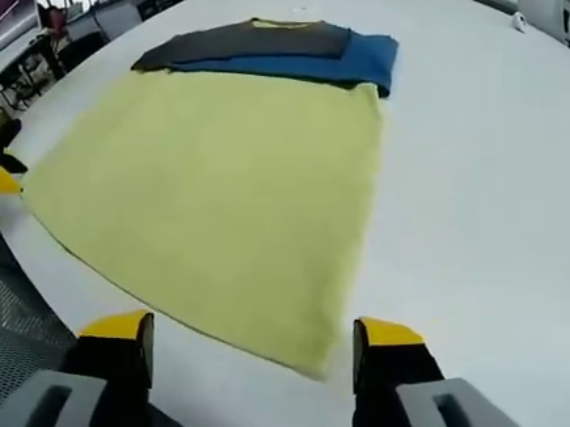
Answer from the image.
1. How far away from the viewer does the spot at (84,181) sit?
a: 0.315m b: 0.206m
b: 0.206m
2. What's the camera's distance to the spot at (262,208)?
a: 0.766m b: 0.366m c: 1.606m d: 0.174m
d: 0.174m
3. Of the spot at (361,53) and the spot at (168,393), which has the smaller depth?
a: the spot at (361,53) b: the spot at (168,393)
b: the spot at (168,393)
